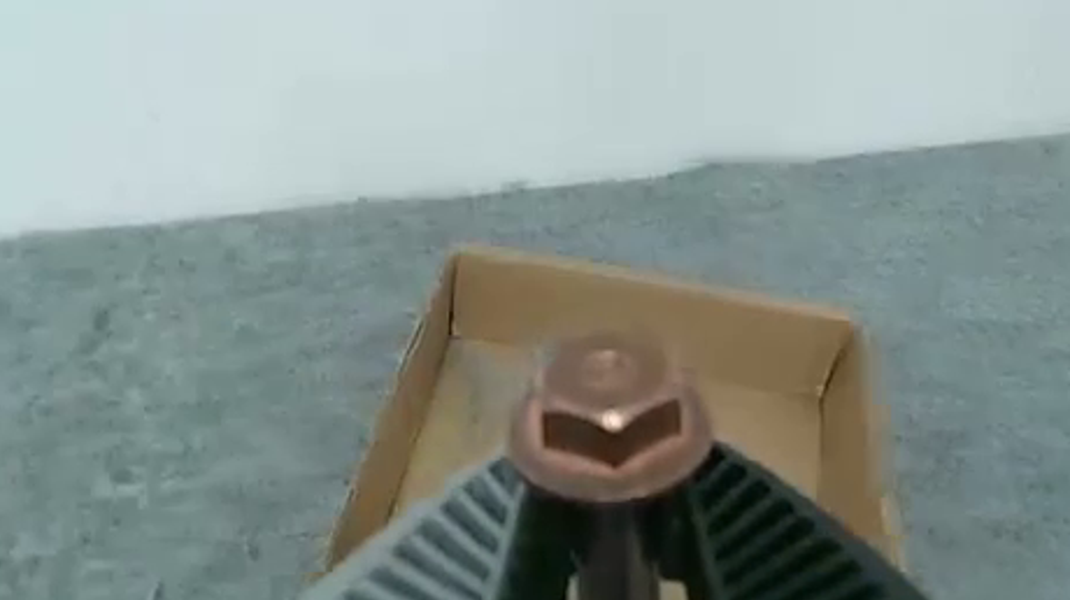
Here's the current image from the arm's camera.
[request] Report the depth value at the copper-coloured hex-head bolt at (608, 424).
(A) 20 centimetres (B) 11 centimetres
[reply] B
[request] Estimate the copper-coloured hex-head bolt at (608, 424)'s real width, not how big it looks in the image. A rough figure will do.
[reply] 2 centimetres.
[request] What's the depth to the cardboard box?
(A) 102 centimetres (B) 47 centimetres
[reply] B
